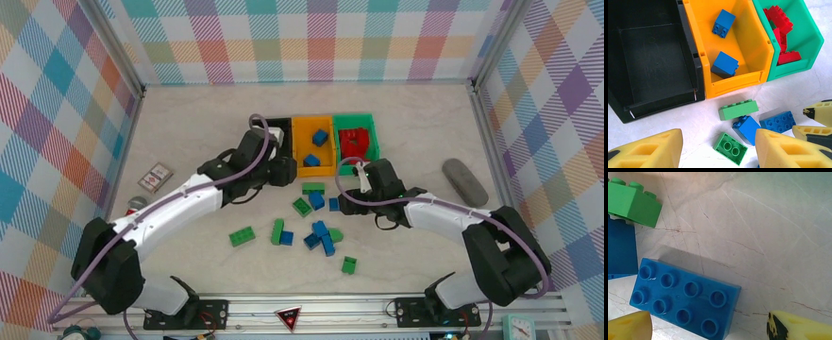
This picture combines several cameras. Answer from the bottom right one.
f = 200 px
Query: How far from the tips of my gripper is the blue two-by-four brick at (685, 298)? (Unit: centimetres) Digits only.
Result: 2.5
